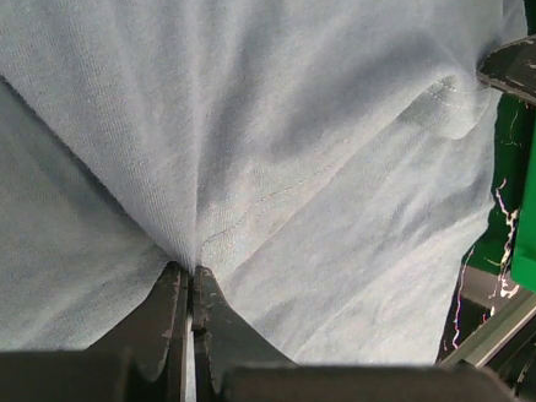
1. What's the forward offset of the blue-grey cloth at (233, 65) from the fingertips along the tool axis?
0.055 m
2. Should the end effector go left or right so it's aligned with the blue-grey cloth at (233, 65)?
right
